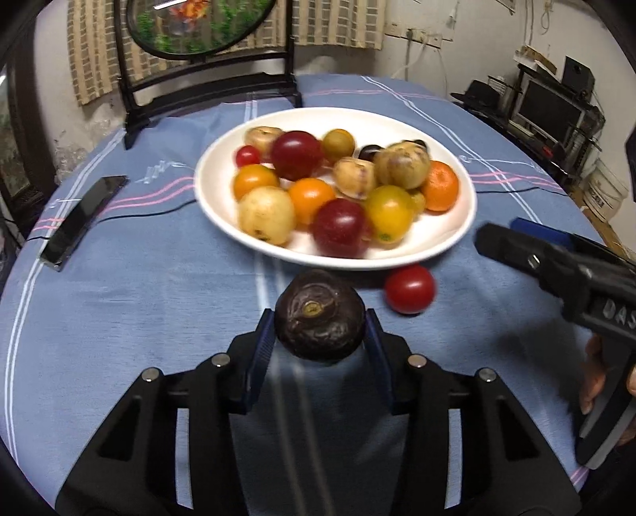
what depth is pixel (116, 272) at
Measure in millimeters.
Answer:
153 mm.
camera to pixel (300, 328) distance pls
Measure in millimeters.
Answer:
105 mm.
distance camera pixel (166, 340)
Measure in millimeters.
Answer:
125 mm.
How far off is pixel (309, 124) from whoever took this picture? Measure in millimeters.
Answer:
280 mm.
